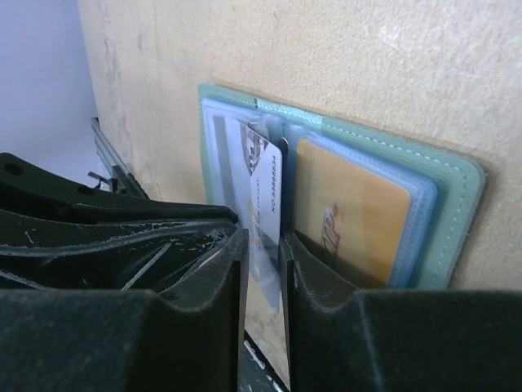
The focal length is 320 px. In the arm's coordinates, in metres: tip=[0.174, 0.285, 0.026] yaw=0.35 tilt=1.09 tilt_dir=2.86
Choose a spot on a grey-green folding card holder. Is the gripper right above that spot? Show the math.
Grey-green folding card holder: pixel (457, 175)
Going straight down, the gripper lands at: (271, 232)
Error right in the picture ≈ 0.075 m
Error up in the picture ≈ 0.043 m
Picture right, in the arm's axes = (cos(yaw), sin(yaw)) = (cos(0.35), sin(0.35)) = (0.939, 0.343)
Picture up, in the arm's axes = (-sin(yaw), cos(yaw)) = (-0.343, 0.939)
Move = error right × picture right + error up × picture up = 0.075 × (0.939, 0.343) + 0.043 × (-0.343, 0.939) = (0.056, 0.066) m
Goal = tip + move = (0.174, 0.285) + (0.056, 0.066) = (0.230, 0.351) m
Distance to move = √(0.056² + 0.066²) = 0.087 m
Lined up (within 0.02 m)? 0.087 ≥ 0.02, so no
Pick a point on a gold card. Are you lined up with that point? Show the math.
Gold card: pixel (351, 210)
Going straight down, the gripper lands at: (271, 232)
Error right in the picture ≈ 0.041 m
Error up in the picture ≈ 0.023 m
Picture right, in the arm's axes = (cos(yaw), sin(yaw)) = (cos(0.35), sin(0.35)) = (0.939, 0.343)
Picture up, in the arm's axes = (-sin(yaw), cos(yaw)) = (-0.343, 0.939)
Move = error right × picture right + error up × picture up = 0.041 × (0.939, 0.343) + 0.023 × (-0.343, 0.939) = (0.031, 0.036) m
Goal = tip + move = (0.174, 0.285) + (0.031, 0.036) = (0.205, 0.321) m
Distance to move = √(0.031² + 0.036²) = 0.048 m
Lined up (within 0.02 m)? 0.048 ≥ 0.02, so no
